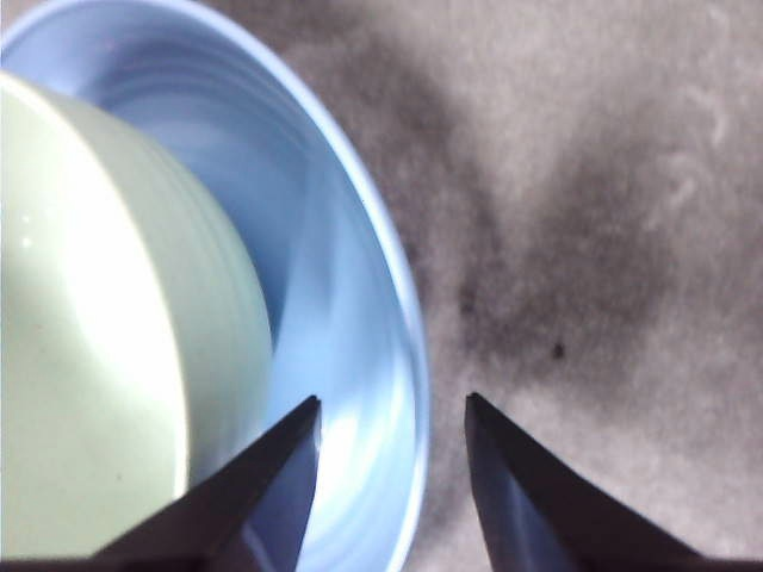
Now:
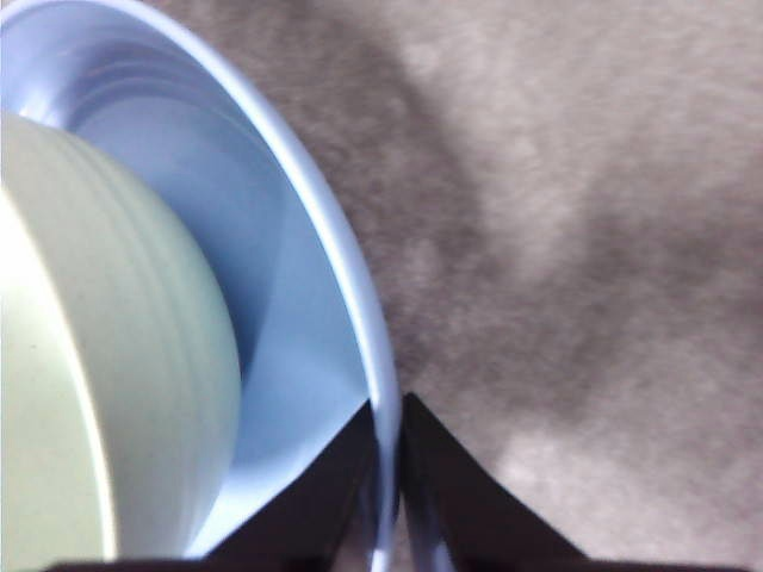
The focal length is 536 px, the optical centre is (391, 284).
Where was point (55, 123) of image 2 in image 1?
out of view
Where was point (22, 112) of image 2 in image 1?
out of view
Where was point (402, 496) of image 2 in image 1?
on the gripper
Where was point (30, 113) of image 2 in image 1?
out of view
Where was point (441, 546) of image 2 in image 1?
on the gripper
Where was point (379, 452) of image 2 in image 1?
on the gripper
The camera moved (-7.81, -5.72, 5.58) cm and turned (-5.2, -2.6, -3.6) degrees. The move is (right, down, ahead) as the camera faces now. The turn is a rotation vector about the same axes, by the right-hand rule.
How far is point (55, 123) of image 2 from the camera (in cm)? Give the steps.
In image 1: out of view, so can't triangulate
Depth by eye ≈ 16.1 cm
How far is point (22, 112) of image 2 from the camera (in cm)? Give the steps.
In image 1: out of view, so can't triangulate
Depth by eye ≈ 15.7 cm
